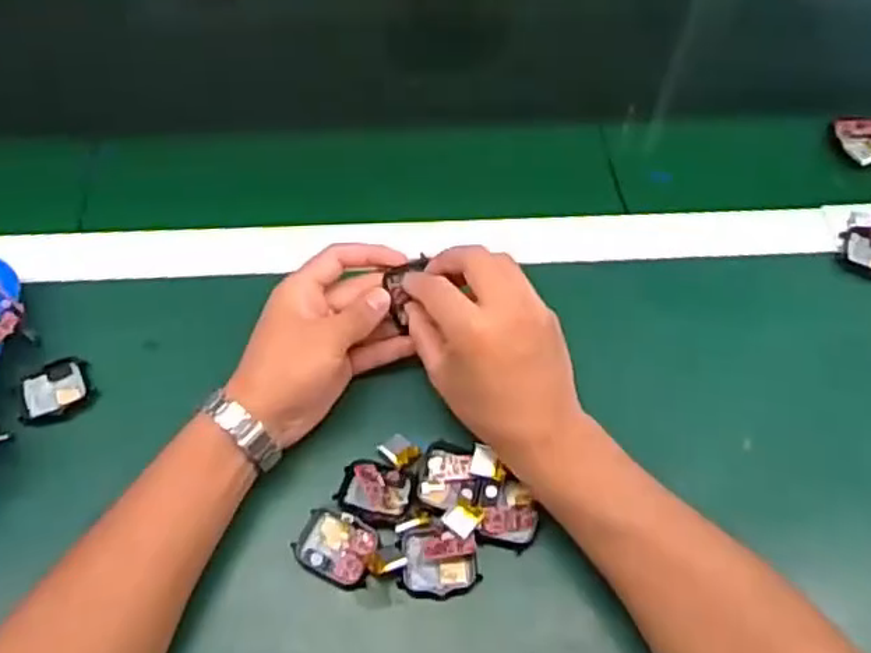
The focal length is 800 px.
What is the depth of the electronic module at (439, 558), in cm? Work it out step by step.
Edge pixels: (400, 573), (479, 574)
Physical size ≈ 4.6 cm
Apparent size = sqrt((479 - 400)^2 + (574 - 573)^2) = 79 px
Depth = focal length * physical size / apparent size = 800 * 4.6 / 79 = 46.6 cm
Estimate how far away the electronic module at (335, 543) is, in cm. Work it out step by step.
Edge pixels: (301, 532), (368, 570)
Physical size ≈ 4.6 cm
Apparent size = sqrt((368 - 301)^2 + (570 - 532)^2) = 77 px
Depth = focal length * physical size / apparent size = 800 * 4.6 / 77 = 47.8 cm
